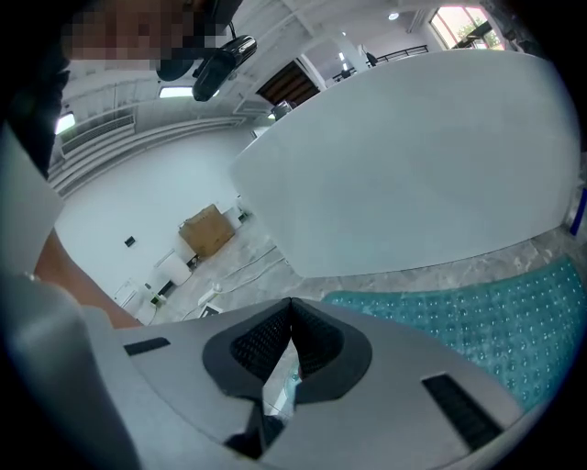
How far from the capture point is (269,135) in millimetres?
314

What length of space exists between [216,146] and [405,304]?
447.0 cm

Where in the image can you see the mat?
(477, 321)

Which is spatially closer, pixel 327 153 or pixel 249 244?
pixel 327 153

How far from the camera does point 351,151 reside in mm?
271

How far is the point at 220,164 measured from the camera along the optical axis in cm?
316.4

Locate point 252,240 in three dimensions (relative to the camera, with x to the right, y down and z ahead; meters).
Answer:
(-0.459, 0.094, 1.539)

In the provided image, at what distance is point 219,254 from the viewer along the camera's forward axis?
1.77m

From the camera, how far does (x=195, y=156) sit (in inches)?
104.71

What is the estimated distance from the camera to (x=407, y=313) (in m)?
0.29

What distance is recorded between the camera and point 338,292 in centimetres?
47.5

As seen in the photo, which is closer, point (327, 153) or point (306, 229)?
point (327, 153)

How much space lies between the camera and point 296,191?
387mm

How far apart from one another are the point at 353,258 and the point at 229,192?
3549 millimetres

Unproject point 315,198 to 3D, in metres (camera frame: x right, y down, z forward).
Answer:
(0.064, -0.092, 0.377)

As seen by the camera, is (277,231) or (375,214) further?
(277,231)

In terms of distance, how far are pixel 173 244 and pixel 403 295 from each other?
3155 millimetres

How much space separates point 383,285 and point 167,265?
229.9 cm
